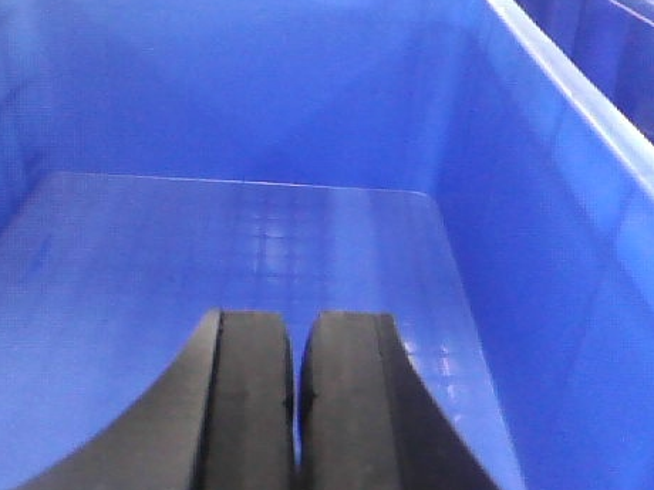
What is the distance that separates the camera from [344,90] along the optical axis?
0.485 m

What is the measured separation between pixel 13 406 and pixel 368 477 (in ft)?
0.969

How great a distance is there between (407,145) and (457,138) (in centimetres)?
5.0

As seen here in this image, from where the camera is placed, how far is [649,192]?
0.230 m

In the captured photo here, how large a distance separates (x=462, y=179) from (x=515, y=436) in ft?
0.565

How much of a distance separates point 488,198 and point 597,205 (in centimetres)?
12.9

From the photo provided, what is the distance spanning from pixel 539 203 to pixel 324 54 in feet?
0.698

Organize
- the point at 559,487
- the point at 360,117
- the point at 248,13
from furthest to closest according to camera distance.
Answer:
the point at 360,117 > the point at 248,13 > the point at 559,487

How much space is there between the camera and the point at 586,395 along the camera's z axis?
26.7cm

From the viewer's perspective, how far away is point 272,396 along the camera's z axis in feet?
0.306

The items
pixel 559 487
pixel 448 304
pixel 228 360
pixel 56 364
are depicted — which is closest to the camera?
pixel 228 360

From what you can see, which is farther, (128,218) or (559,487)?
(128,218)

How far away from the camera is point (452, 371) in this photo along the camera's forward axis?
373mm

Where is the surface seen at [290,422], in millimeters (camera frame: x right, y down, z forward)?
(-5, 22, 90)

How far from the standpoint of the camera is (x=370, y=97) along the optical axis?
487 mm

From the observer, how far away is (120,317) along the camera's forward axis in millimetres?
386

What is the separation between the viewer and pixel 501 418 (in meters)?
0.348

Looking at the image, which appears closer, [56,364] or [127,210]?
[56,364]

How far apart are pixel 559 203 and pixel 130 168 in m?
0.327

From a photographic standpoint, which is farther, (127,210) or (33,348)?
(127,210)

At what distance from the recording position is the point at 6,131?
43.7cm

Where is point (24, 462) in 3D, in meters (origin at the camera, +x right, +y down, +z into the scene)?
(-0.131, 0.094, 0.302)

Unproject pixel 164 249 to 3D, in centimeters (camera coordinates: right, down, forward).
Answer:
(-10.4, 0.3, 44.3)
